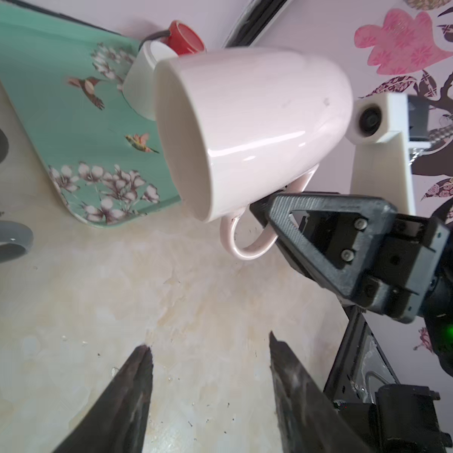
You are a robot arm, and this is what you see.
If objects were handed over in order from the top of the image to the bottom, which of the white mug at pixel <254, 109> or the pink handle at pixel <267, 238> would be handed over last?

The pink handle

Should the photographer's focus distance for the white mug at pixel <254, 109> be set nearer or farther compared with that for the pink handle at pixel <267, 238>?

Nearer

